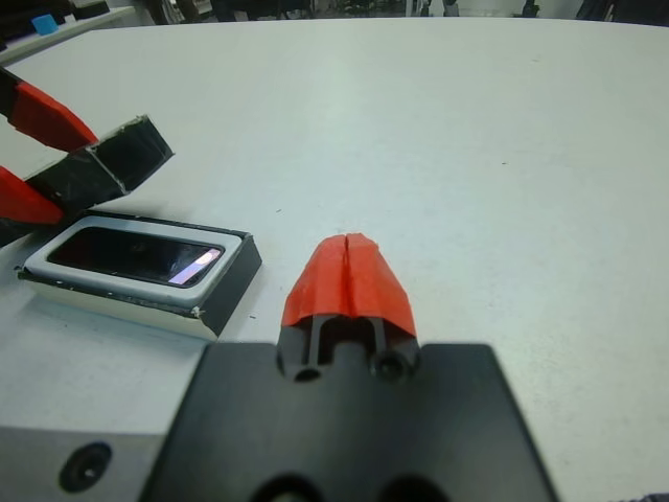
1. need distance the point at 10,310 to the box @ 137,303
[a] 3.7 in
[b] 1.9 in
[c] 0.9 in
[a] 3.7 in
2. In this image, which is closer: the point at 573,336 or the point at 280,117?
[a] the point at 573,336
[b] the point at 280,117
[a] the point at 573,336
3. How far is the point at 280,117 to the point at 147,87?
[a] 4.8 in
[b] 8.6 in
[b] 8.6 in
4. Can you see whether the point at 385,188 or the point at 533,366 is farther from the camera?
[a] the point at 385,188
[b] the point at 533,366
[a] the point at 385,188
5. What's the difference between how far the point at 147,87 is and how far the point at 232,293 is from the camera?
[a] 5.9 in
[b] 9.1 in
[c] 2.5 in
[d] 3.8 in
[b] 9.1 in
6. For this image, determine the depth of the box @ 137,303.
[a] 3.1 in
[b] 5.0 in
[b] 5.0 in
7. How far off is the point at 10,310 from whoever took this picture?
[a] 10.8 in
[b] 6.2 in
[b] 6.2 in
